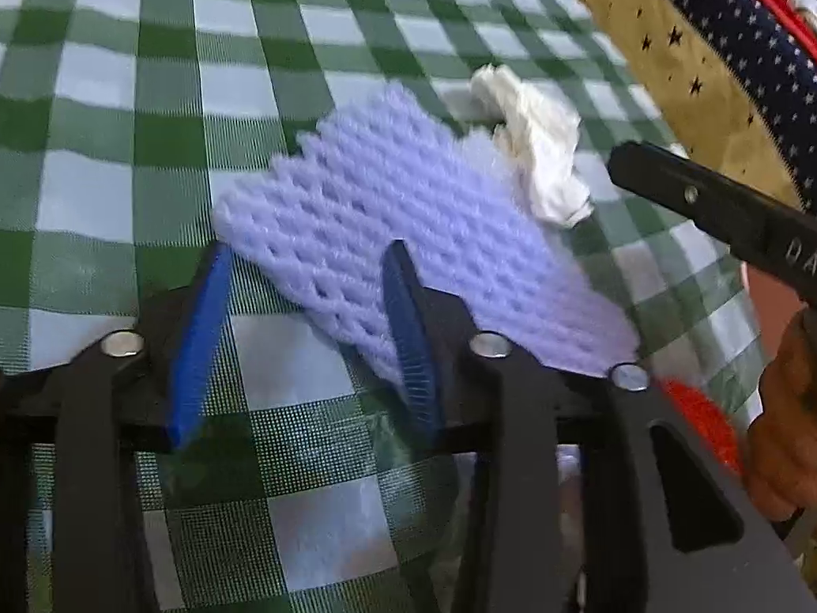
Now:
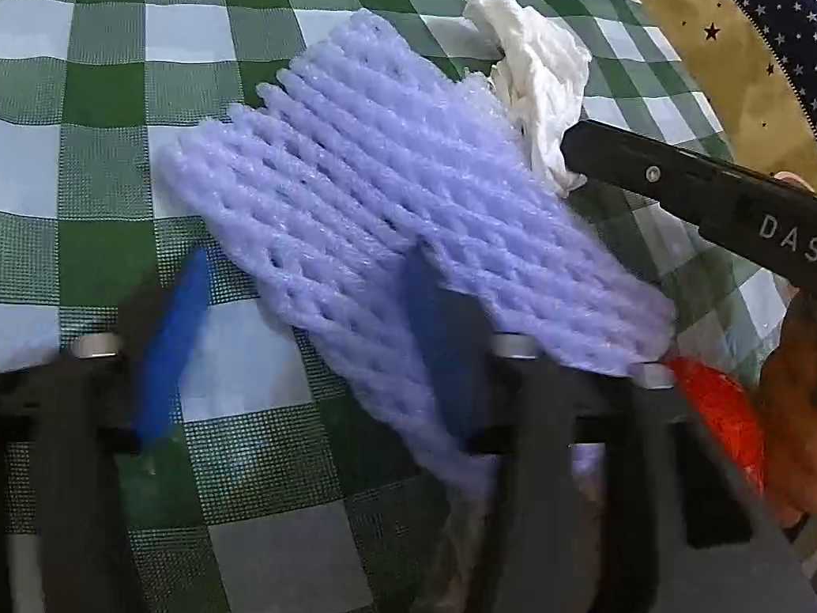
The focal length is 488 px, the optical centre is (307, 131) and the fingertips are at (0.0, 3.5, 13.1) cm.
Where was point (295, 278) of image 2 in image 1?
[339, 304]
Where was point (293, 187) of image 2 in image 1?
[329, 226]
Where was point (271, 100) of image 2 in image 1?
[309, 147]
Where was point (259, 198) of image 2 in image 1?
[301, 237]
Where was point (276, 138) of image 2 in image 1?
[314, 183]
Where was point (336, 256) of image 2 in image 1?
[371, 281]
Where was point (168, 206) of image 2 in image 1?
[227, 238]
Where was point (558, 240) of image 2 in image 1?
[547, 270]
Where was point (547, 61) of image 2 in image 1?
[541, 123]
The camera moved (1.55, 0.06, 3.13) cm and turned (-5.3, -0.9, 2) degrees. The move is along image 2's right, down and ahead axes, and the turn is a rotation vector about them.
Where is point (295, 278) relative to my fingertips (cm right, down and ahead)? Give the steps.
In image 1: (339, 304)
Lens distortion: small
Without the rotation = (339, 304) rotated by (5.3, 0.9, -2) degrees = (351, 254)
Parallax in x = 351 - 295 = 56 px
Pixels from centre = 351 - 307 = 44 px
Depth = (focal length * move right - pixels from centre * move ahead) / parallax = (488 * 1.55 - 44 * 3.13) / 56 = (756.4 - 137.72) / 56 = 618.68 / 56 = 11.0 cm
Right of the camera = (x - centre x) * depth / focal length = (295 - 307) * 11.0 / 488 = -0.3 cm
Down from the camera = (y - centre y) * depth / focal length = (278 - 131) * 11.0 / 488 = 3.3 cm
Offset = (right, down, depth) - fingertips = (-0.3, 3.3, 11.0) - (0.0, 3.5, 13.1) = (-0.3, -0.2, -2.1) cm
Between the fingers? yes
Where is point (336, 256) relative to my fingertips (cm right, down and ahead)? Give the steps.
In image 1: (371, 281)
Lens distortion: small
Without the rotation = (371, 281) rotated by (5.3, 0.9, -2) degrees = (382, 231)
Parallax in x = 382 - 336 = 46 px
Pixels from centre = 382 - 307 = 75 px
Depth = (focal length * move right - pixels from centre * move ahead) / parallax = (488 * 1.55 - 75 * 3.13) / 46 = (756.4 - 234.75) / 46 = 521.65 / 46 = 11.3 cm
Right of the camera = (x - centre x) * depth / focal length = (336 - 307) * 11.3 / 488 = 0.7 cm
Down from the camera = (y - centre y) * depth / focal length = (256 - 131) * 11.3 / 488 = 2.9 cm
Offset = (right, down, depth) - fingertips = (0.7, 2.9, 11.3) - (0.0, 3.5, 13.1) = (0.7, -0.6, -1.8) cm
Between the fingers? yes
